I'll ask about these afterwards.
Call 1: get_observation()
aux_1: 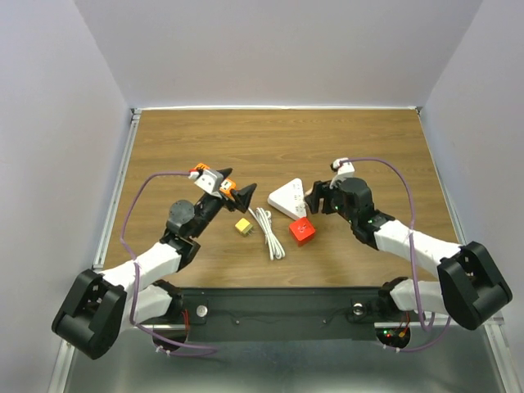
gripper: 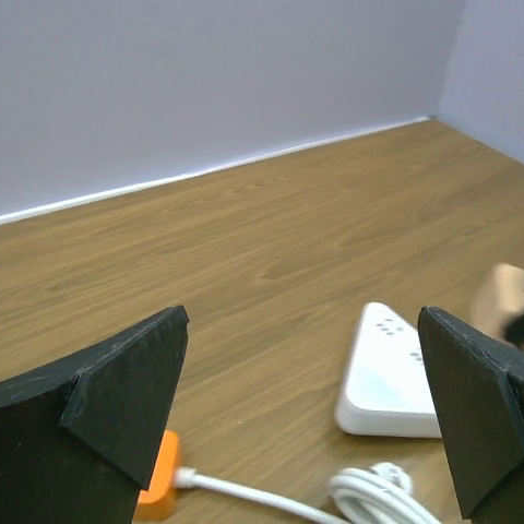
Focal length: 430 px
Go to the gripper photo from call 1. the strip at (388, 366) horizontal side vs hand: Right.
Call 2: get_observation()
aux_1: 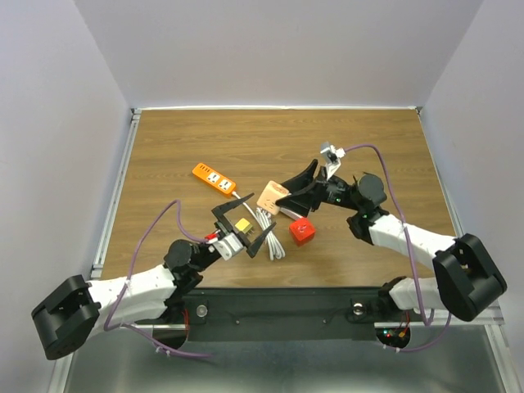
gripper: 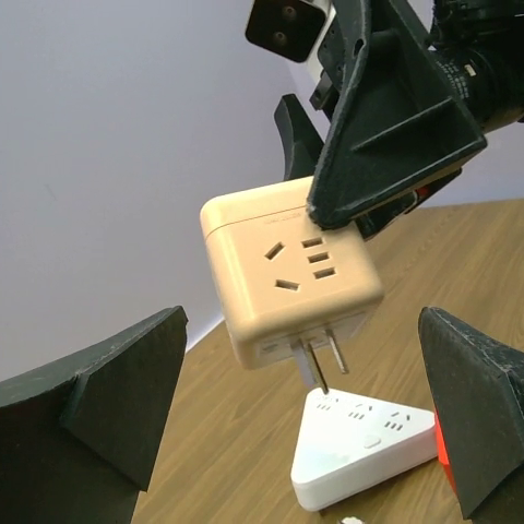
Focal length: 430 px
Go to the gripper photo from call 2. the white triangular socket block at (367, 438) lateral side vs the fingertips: Right.
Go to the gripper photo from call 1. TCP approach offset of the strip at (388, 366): 7.6 cm.
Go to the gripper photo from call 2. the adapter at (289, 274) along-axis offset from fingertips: 1.3 cm.
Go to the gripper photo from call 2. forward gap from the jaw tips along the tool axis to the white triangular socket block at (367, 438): 3.5 cm.
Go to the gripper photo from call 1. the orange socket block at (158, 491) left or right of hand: Left.
